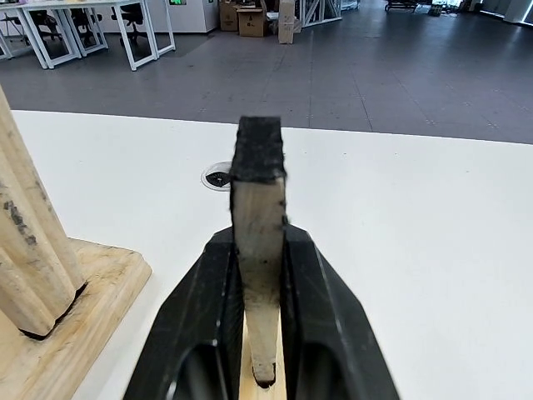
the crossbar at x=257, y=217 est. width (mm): 13
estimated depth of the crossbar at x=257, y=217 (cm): 6
